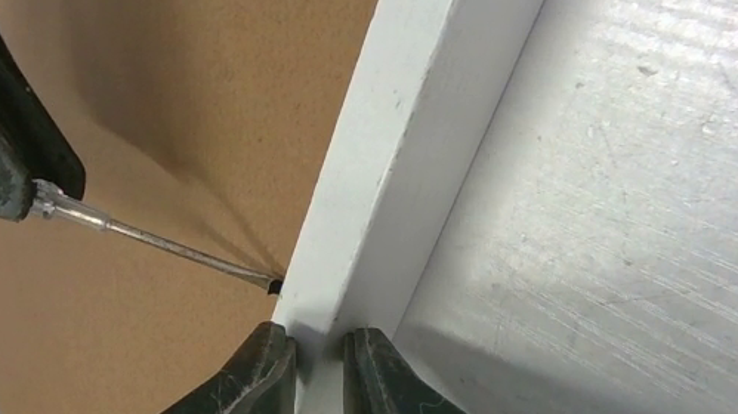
left or right from the fingertips to the screwdriver seen at (55, 204): Left.
gripper advance needed to reach the screwdriver seen at (55, 204): 0.036 m.
